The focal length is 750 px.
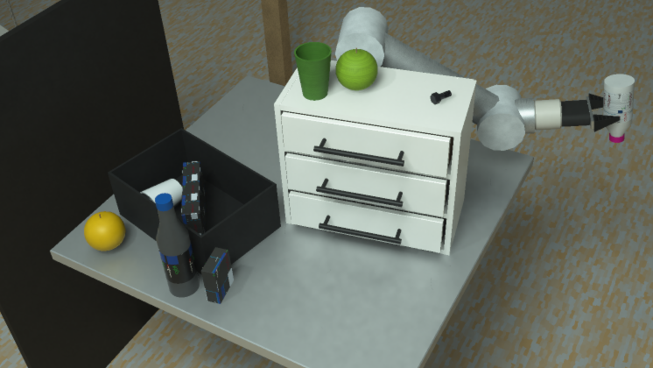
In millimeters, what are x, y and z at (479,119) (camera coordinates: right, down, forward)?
(322, -136, 1582)

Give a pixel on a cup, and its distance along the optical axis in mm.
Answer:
(313, 69), 1348 mm

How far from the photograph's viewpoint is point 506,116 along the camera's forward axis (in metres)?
1.549

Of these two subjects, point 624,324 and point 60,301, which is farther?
point 624,324

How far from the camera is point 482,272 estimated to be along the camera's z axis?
102.50 inches

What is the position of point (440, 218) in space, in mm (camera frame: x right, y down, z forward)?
(221, 67, 1452)

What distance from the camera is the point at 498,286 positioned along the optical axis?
8.377ft

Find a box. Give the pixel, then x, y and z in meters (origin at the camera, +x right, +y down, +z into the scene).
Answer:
[193, 197], at (-0.270, 0.028, 1.524)

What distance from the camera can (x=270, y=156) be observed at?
177.3 cm

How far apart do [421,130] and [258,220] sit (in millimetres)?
396

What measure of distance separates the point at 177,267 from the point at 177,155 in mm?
371

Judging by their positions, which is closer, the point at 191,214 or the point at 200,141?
the point at 191,214

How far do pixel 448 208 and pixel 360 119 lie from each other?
24.8cm

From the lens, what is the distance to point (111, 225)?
1515 mm

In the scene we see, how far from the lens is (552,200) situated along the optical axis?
9.396 feet

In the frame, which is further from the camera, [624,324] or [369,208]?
[624,324]

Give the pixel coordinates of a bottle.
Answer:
[619, 104]

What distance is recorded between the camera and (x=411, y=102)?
1385 millimetres

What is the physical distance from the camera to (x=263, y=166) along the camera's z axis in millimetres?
1744

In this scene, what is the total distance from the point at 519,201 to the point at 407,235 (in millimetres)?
1490
